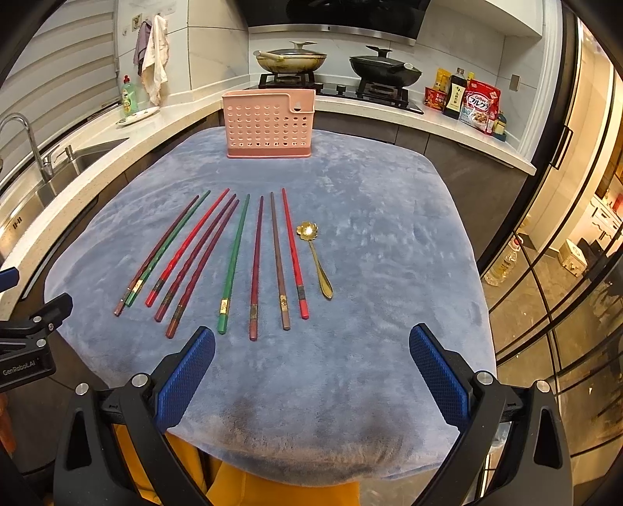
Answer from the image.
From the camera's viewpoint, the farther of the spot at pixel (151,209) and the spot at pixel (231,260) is the spot at pixel (151,209).
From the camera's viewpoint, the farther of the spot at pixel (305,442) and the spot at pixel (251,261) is the spot at pixel (251,261).
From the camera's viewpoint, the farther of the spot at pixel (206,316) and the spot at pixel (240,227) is the spot at pixel (240,227).
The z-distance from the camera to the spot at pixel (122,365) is 19 cm.
